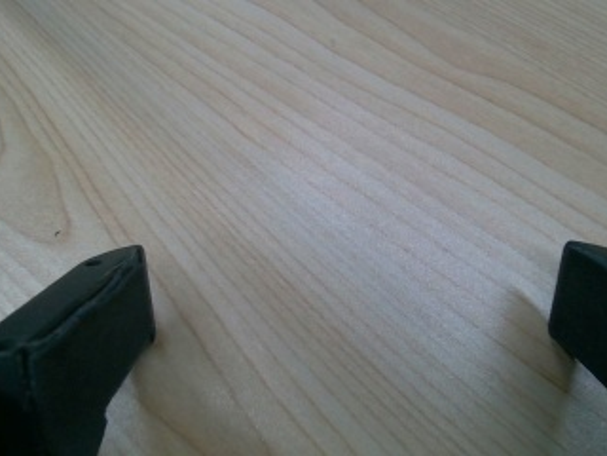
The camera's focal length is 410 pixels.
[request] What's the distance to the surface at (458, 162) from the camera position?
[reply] I'd say 117 mm.
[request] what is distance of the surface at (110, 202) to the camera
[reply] I'd estimate 114 mm.
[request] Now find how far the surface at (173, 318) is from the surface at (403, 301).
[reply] Around 55 mm.
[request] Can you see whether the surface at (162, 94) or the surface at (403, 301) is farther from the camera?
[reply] The surface at (162, 94), by depth.
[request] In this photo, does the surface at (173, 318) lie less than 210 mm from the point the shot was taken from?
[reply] Yes.
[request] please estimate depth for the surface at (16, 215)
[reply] Approximately 113 mm.
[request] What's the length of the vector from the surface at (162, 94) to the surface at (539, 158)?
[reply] Straight line: 116 mm.
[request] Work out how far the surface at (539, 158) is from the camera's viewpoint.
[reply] Roughly 117 mm from the viewpoint.
